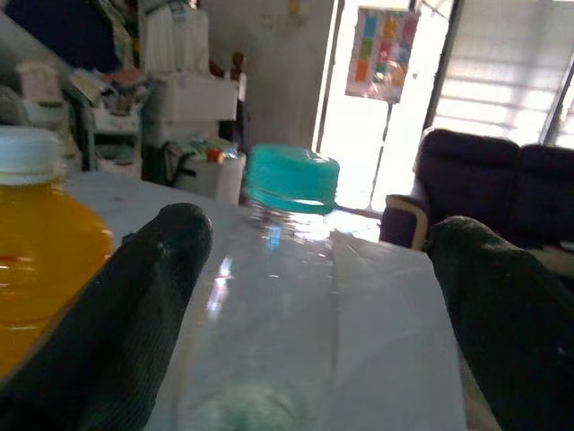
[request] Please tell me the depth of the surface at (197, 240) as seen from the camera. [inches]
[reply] 3.5 inches
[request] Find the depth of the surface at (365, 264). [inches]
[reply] 20.7 inches
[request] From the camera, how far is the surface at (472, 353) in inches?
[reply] 3.1 inches
